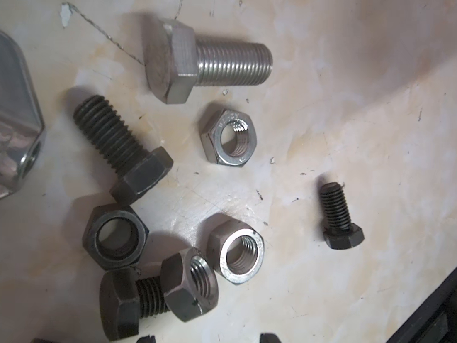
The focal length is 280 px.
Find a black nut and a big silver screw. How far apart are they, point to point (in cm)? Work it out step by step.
Black nut: at (119, 257), depth ≈ 10.0 cm
Big silver screw: at (188, 62), depth ≈ 8.8 cm
Gap in the image plane ≈ 6.5 cm
Depth gap = 10.0 - 8.8 = 1.2 cm
Distance = sqrt(gap in the image plane^2 + depth gap^2) = sqrt(6.5^2 + 1.2^2) = 6.6 cm
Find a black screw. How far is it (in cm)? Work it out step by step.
Position in the image: (141, 167)
Edge pixels: (81, 103), (150, 188)
Span in the image = sqrt((150 - 81)^2 + (188 - 103)^2) = 109 px
Actual span ≈ 3.3 cm
Distance from the camera = focal length * actual span / span in the image = 280 * 3.3 / 109 = 8.5 cm
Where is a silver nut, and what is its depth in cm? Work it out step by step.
Position in the image: (235, 250)
Edge pixels: (214, 229), (257, 271)
Span in the image = sqrt((257 - 214)^2 + (271 - 229)^2) = 60 px
Actual span ≈ 2.7 cm
Distance from the camera = focal length * actual span / span in the image = 280 * 2.7 / 60 = 12.6 cm
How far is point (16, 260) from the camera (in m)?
0.094
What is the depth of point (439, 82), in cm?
19.4
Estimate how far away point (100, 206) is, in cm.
10.2
